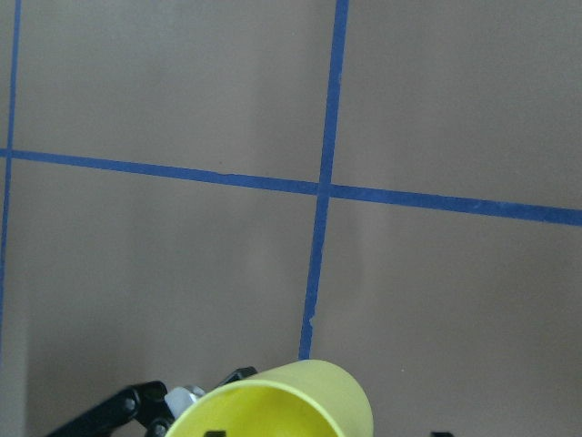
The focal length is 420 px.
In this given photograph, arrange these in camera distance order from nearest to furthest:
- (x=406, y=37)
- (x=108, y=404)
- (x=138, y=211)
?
(x=108, y=404)
(x=406, y=37)
(x=138, y=211)

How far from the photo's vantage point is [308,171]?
33.1 cm

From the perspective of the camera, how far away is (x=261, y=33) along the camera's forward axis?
1.133 feet

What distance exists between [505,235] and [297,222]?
0.148 m

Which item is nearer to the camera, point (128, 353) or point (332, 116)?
point (332, 116)

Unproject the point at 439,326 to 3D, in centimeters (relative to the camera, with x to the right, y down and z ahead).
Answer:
(10.3, 7.6, 29.2)

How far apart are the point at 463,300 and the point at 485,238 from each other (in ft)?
0.148

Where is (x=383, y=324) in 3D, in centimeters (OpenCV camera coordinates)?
(6.8, 7.9, 30.9)

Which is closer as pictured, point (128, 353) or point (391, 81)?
point (391, 81)

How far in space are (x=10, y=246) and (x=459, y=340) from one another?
1.647 feet

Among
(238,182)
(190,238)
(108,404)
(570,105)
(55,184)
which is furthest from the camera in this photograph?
(55,184)

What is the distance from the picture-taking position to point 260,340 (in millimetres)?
355

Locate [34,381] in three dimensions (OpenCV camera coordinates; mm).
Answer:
(-301, 192, 489)

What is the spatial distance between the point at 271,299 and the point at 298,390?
198 mm

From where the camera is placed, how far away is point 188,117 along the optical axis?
380 millimetres

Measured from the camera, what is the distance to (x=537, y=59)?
0.860ft

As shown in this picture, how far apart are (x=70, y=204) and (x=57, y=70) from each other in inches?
5.76

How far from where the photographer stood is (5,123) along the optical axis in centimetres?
49.7

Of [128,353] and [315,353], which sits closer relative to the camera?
[315,353]

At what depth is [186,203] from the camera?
0.384 m

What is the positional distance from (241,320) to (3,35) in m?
0.446

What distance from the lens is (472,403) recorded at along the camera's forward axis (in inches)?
11.18

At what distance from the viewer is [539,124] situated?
262 mm
